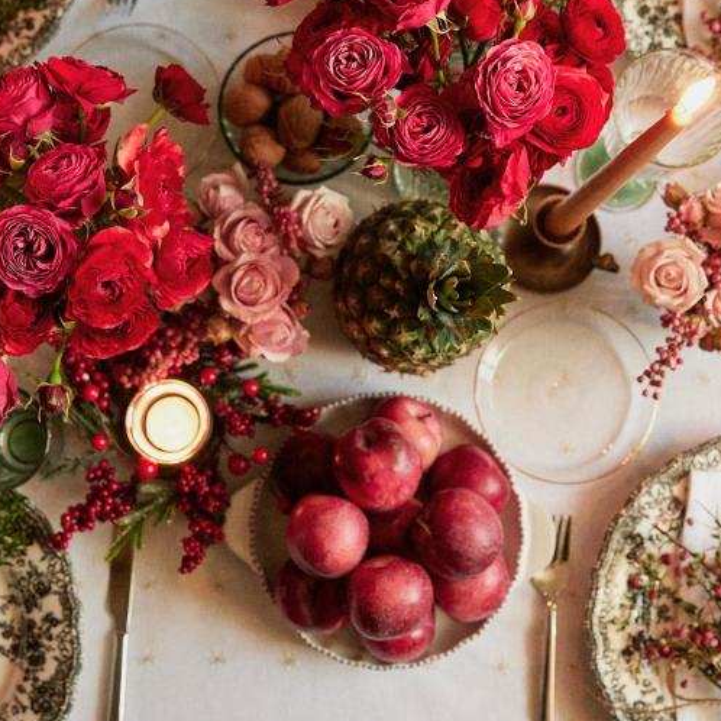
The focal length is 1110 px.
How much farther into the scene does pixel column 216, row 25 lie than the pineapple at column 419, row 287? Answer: Approx. 14.5 cm
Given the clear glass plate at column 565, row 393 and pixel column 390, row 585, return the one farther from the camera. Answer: The clear glass plate at column 565, row 393
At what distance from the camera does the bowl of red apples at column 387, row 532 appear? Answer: Approx. 71.3 cm
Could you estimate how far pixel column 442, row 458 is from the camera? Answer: Approx. 74.6 cm
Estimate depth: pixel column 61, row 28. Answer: Approx. 79.6 cm
